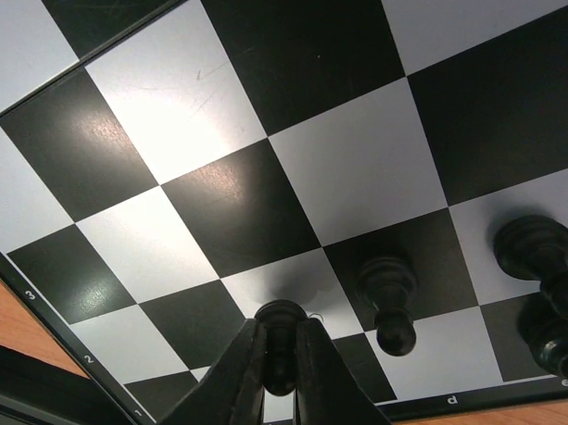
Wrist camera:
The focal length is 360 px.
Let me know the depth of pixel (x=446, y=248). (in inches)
3.5 in, roughly.
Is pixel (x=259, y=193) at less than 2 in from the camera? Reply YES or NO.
NO
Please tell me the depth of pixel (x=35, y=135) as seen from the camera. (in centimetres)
Estimated at 9.1 cm.
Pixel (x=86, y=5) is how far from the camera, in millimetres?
Pixel (x=86, y=5) sits about 75 mm away.
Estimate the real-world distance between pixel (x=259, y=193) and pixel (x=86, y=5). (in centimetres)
About 5.5 cm, straight-line.
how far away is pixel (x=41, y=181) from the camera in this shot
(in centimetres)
Looks like 9.8 cm.
